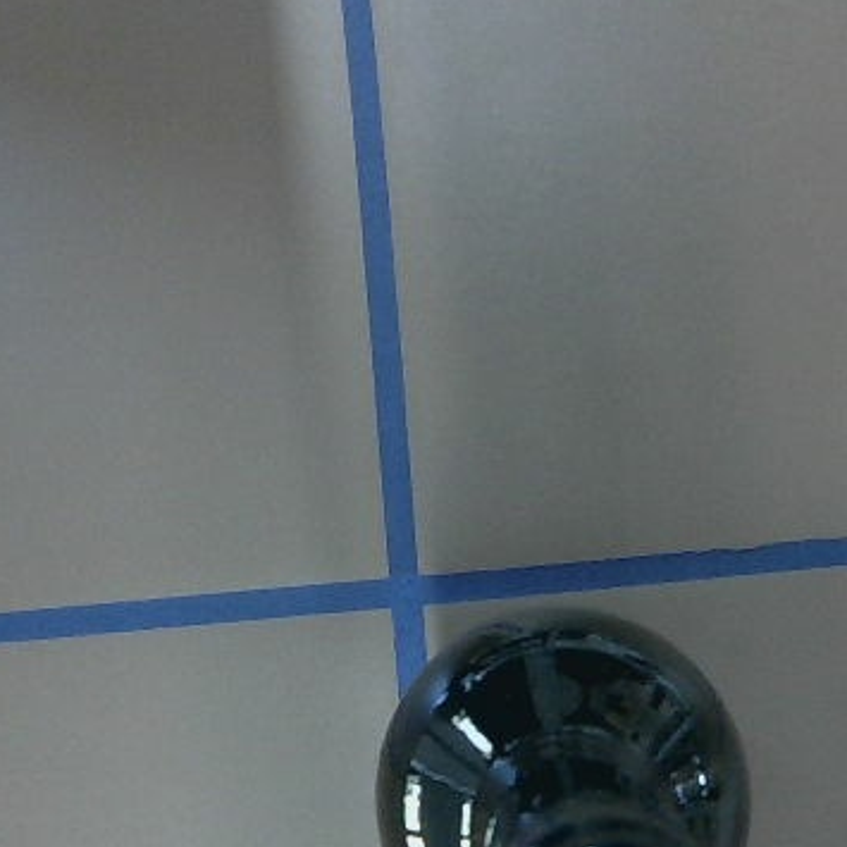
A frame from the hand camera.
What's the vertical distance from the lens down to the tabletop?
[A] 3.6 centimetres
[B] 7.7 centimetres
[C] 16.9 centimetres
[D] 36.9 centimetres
[D]
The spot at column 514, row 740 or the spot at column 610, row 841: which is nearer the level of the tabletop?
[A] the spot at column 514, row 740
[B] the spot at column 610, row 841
[A]
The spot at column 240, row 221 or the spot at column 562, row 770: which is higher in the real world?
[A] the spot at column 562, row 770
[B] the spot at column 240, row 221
[A]
